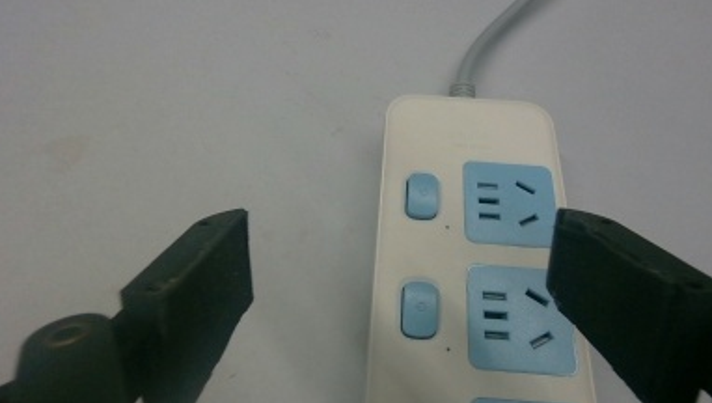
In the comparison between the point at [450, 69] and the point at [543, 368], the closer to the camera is the point at [543, 368].
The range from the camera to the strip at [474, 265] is 14 cm.
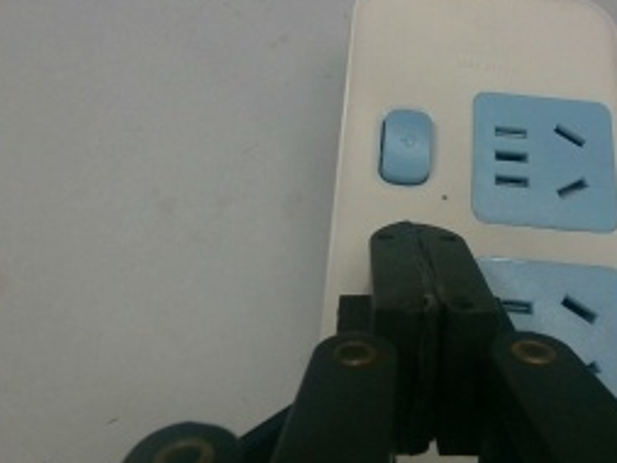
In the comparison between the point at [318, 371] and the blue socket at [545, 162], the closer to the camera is the point at [318, 371].
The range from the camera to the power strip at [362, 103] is 13 cm.
